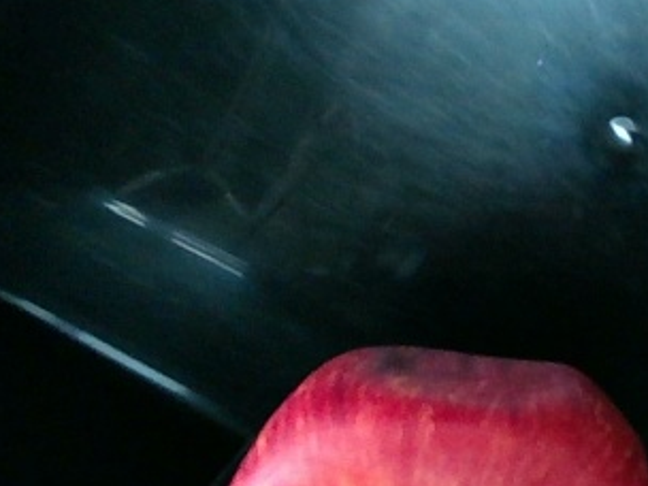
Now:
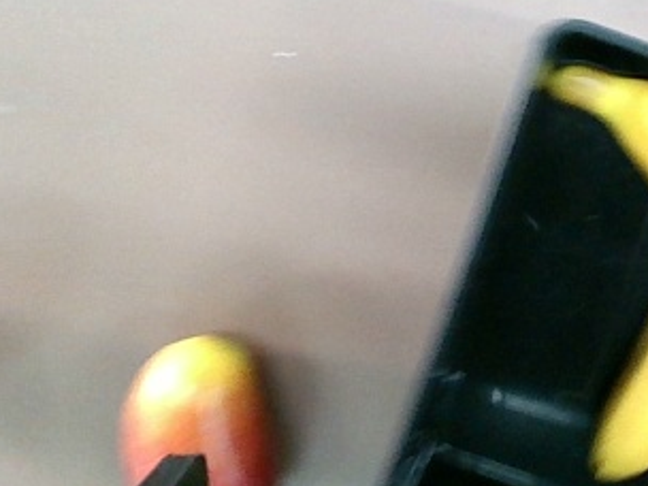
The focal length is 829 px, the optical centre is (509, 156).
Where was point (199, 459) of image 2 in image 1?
on the gripper
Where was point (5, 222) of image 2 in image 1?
out of view
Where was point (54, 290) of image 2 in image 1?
out of view
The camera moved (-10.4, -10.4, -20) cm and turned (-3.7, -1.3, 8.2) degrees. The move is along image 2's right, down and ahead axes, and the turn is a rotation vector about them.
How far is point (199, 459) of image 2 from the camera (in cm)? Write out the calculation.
Same point in image 1: it moves with the camera, so can't triangulate
Depth by eye ≈ 15.0 cm
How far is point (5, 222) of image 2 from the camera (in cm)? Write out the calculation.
Same point in image 1: out of view, so can't triangulate
Depth by eye ≈ 41.8 cm
